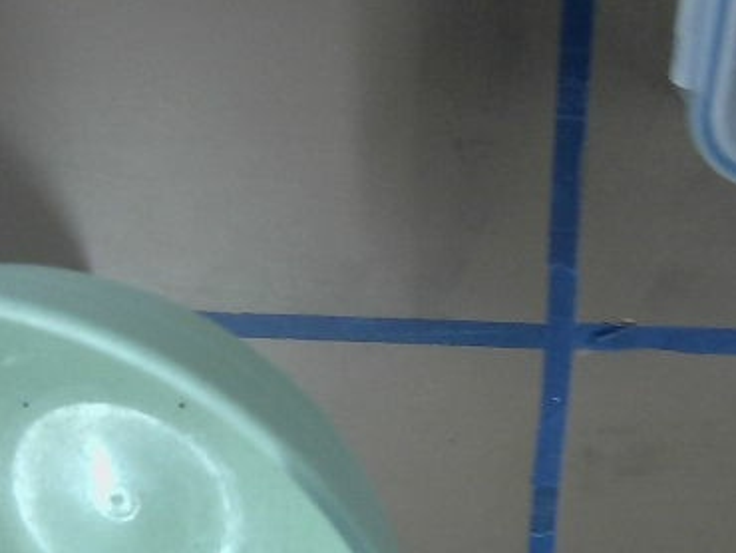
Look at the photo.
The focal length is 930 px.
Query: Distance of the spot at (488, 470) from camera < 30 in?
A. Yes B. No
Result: A. Yes
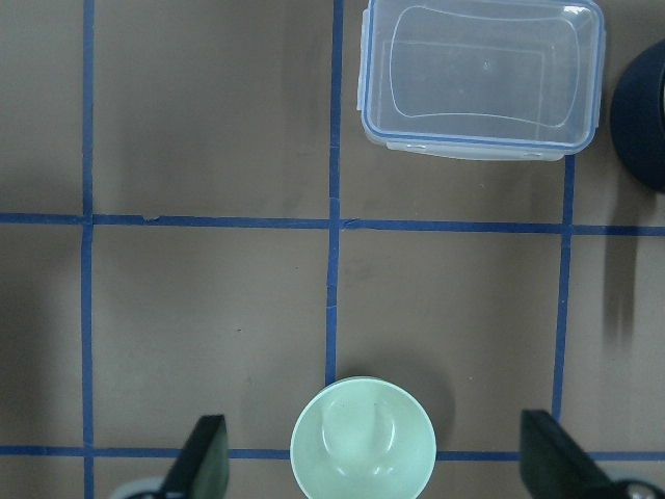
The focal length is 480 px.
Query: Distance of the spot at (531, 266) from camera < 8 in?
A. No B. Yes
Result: A. No
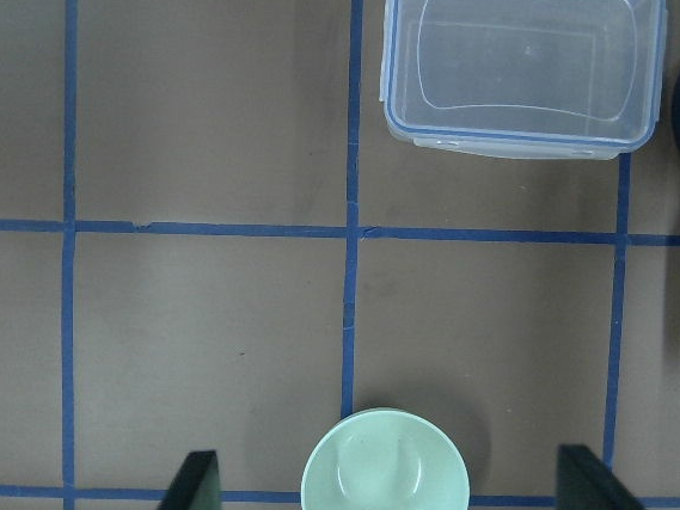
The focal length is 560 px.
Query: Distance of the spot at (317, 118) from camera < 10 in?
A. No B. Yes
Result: A. No
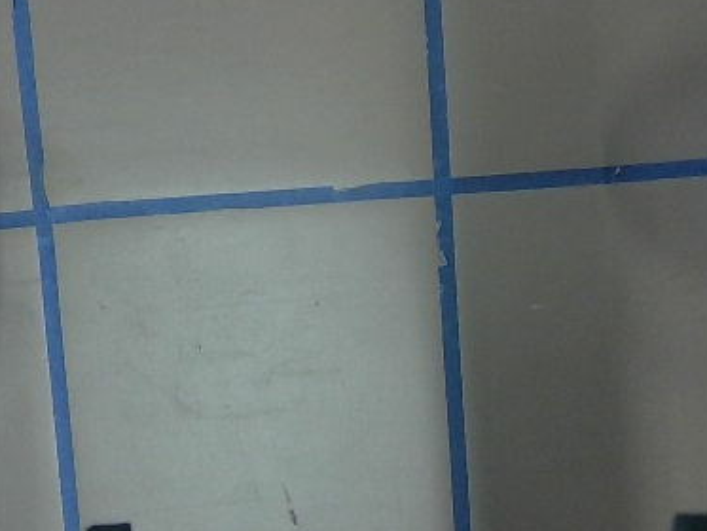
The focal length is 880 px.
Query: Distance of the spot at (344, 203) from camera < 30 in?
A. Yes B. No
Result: A. Yes
